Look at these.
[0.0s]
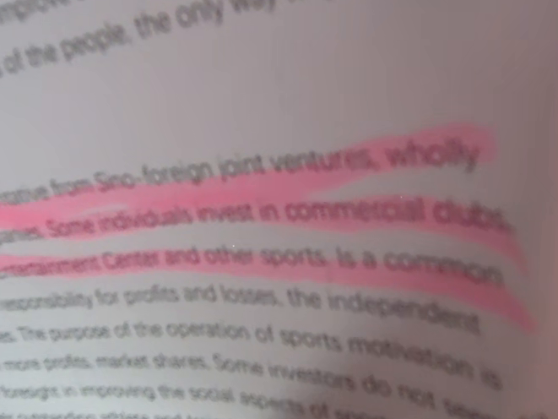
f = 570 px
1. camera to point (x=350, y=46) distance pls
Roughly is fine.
It's 7 centimeters away.
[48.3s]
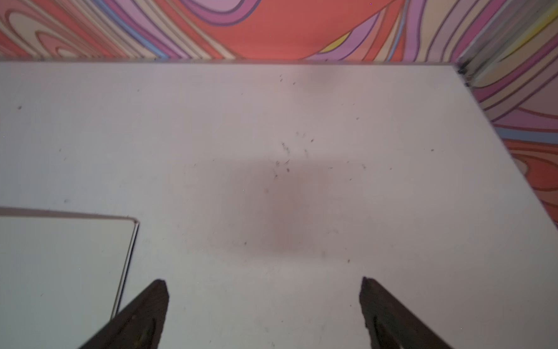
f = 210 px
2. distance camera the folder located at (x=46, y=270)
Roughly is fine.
That's 19 centimeters.
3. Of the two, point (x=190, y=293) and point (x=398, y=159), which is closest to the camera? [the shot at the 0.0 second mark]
Point (x=398, y=159) is closest.
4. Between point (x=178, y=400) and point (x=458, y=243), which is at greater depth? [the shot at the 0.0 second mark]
Point (x=178, y=400) is more distant.
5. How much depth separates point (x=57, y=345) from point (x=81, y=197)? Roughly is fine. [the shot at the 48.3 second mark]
Point (x=81, y=197) is 6 centimeters farther back.
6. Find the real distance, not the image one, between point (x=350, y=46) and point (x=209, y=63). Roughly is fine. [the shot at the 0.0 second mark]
2 centimeters or so.
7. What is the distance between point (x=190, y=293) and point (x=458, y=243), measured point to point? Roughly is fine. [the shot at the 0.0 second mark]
They're about 4 centimeters apart.
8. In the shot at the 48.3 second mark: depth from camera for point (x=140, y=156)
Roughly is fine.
About 25 centimeters.
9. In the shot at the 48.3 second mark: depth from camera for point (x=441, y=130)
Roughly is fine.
About 32 centimeters from the camera.
